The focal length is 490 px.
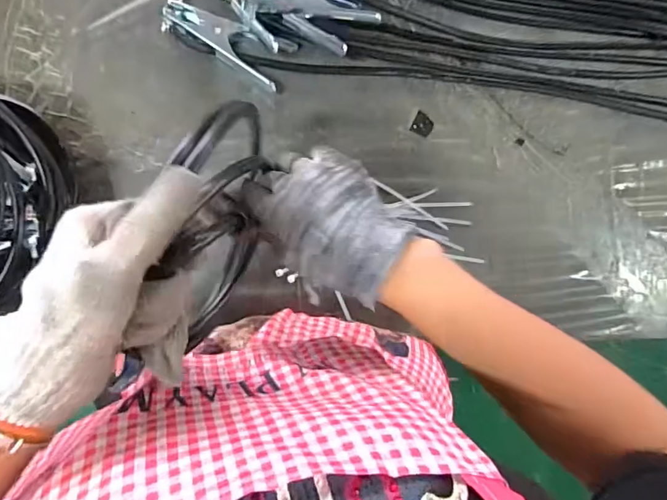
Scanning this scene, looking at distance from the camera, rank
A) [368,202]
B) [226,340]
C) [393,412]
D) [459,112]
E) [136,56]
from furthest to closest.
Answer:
[459,112]
[136,56]
[226,340]
[368,202]
[393,412]

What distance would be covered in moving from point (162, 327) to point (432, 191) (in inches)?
13.64

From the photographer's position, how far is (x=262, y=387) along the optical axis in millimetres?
301

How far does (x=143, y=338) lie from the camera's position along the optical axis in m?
0.260

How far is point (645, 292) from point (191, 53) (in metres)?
0.566

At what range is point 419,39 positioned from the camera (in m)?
0.526

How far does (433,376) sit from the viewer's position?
44.7 cm

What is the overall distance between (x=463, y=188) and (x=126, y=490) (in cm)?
42.9

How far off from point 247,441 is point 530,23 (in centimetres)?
54.0

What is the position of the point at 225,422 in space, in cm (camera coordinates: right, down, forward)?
(-5.6, 8.8, 25.8)

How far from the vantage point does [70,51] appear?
0.468 metres

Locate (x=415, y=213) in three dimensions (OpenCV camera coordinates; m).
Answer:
(0.088, -0.041, 0.526)

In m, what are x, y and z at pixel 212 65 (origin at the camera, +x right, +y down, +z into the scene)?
(-0.127, -0.193, 0.489)

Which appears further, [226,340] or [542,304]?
[542,304]

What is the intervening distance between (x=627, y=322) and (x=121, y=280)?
543 mm

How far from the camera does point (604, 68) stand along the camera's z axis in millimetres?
560

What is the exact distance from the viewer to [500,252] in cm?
54.2

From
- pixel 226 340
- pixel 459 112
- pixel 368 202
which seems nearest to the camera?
pixel 368 202

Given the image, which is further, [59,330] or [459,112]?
[459,112]

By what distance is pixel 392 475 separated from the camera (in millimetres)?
217

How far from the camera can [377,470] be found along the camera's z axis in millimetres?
215

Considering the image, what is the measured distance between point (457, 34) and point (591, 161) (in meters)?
0.213
